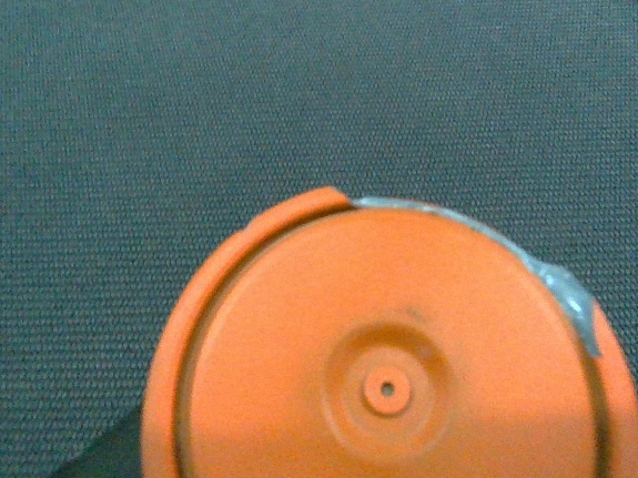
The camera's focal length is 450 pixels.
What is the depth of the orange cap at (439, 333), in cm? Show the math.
Physical size ≈ 6.9 cm
Endpoints: (163, 333), (611, 333)
Apparent size = 611 - 163 = 448 px
Depth = focal length × physical size / apparent size = 450 × 6.9 / 448 = 6.9 cm
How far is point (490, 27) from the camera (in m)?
0.189
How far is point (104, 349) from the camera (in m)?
0.125
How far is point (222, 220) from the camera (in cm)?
14.3
